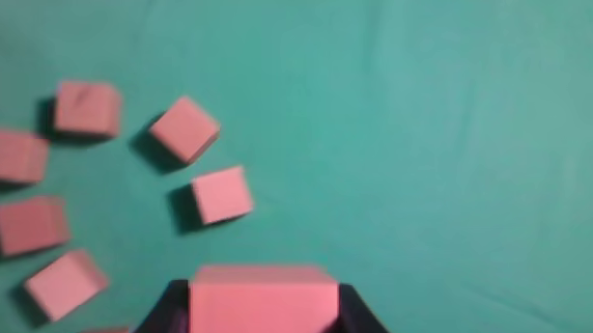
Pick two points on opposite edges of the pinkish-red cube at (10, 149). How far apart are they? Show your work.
Real size ≈ 3.1 cm
Edge pixels: (5, 180), (14, 131)
Size in pixels = sqrt((14 - 5)^2 + (180 - 131)^2) = 50 px
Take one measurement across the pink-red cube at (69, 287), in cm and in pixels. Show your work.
Real size ≈ 3.1 cm
Edge pixels: (52, 263), (81, 304)
Size in pixels = sqrt((81 - 52)^2 + (304 - 263)^2) = 50 px
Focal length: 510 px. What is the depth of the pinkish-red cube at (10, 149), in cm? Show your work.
Depth = focal length * real size / size in pixels = 510 * 3.1 / 50 = 31.6 cm
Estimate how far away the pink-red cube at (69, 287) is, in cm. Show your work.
Depth = focal length * real size / size in pixels = 510 * 3.1 / 50 = 31.6 cm
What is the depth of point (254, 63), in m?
0.36
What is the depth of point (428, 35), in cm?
37.1
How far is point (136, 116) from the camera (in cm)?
34.5
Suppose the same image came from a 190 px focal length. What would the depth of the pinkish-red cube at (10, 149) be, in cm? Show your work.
Depth = focal length * real size / size in pixels = 190 * 3.1 / 50 = 11.8 cm
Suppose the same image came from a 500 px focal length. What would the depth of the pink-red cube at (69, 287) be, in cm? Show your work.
Depth = focal length * real size / size in pixels = 500 * 3.1 / 50 = 31.0 cm
